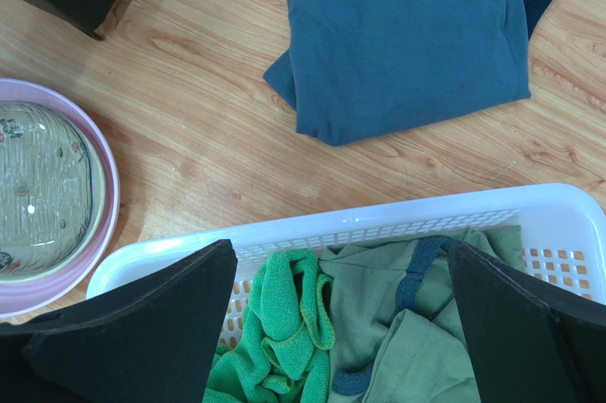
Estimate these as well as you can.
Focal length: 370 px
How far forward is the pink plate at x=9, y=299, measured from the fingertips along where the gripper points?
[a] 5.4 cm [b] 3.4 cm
a

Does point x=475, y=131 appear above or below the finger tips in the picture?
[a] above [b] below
a

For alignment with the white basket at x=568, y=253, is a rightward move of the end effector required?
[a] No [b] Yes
b

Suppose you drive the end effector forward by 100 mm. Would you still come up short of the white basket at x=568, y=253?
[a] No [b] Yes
a

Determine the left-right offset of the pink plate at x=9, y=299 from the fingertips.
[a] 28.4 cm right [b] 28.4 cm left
b

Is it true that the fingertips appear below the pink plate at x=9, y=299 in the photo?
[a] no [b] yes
a

